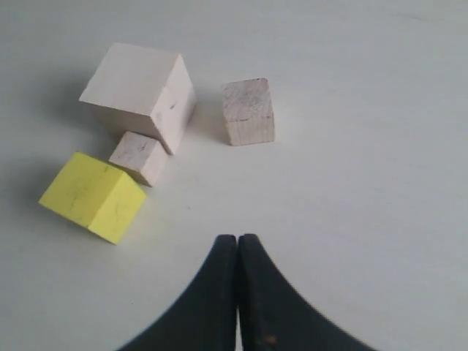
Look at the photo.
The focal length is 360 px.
Depth estimate for the yellow cube at 91,193, please.
Answer: 33.0 centimetres, roughly.
How wide do my fingers need to spread to hold the yellow cube at 91,193?
Answer: It's about 8.2 centimetres across.
what is distance of the tiny wood cube at 139,153 to the camera
Answer: Maybe 36.8 centimetres.
